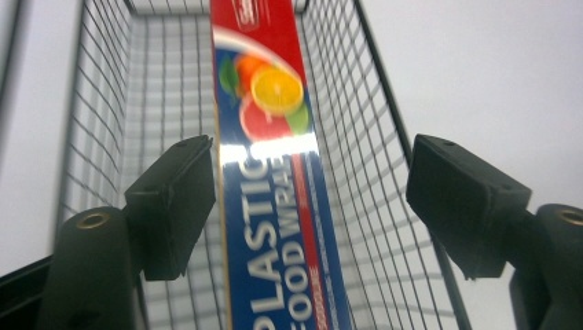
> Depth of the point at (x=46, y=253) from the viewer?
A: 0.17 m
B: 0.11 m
A
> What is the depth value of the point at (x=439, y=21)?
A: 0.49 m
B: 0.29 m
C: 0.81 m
B
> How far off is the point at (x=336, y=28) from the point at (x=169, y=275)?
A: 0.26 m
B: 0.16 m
A
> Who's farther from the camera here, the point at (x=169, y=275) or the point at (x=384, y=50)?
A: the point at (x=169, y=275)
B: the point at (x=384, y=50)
B
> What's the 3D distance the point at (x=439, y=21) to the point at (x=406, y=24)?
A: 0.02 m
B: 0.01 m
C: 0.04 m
C
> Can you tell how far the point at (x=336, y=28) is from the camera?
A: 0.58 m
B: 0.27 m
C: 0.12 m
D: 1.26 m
B
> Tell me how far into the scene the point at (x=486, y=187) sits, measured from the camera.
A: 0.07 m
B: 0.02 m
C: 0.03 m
A
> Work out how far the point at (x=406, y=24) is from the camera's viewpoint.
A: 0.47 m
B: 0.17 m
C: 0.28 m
C
